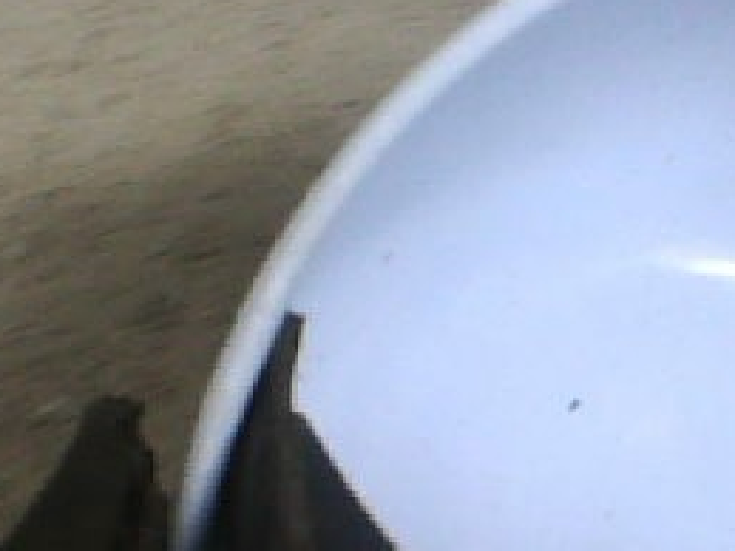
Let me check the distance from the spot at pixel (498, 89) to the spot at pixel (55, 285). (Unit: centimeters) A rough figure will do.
Just about 17 centimeters.
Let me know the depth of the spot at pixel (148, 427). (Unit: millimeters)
The camera is 286 millimeters from the spot at pixel (148, 427).
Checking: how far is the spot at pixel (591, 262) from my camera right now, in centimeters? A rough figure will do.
The depth is 16 centimeters.
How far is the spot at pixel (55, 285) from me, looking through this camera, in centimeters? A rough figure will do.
The camera is 29 centimeters from the spot at pixel (55, 285).
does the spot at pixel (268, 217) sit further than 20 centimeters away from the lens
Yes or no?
Yes.
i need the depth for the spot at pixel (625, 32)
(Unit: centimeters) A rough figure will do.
That's 14 centimeters.
